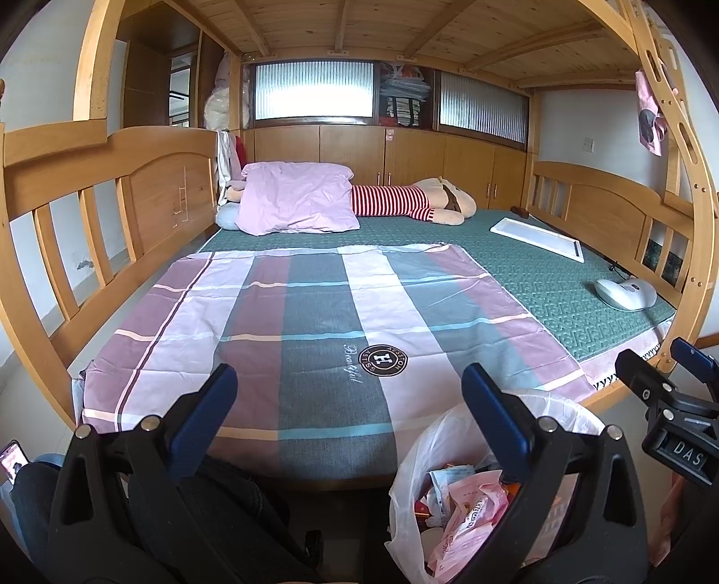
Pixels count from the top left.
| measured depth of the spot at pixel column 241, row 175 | 123 centimeters |
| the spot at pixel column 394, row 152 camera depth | 148 centimeters |
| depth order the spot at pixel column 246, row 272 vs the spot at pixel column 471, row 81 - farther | the spot at pixel column 471, row 81 |
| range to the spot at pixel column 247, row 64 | 114 centimeters |
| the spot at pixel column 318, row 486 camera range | 29 centimeters |
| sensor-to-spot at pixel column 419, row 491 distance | 26 centimeters |
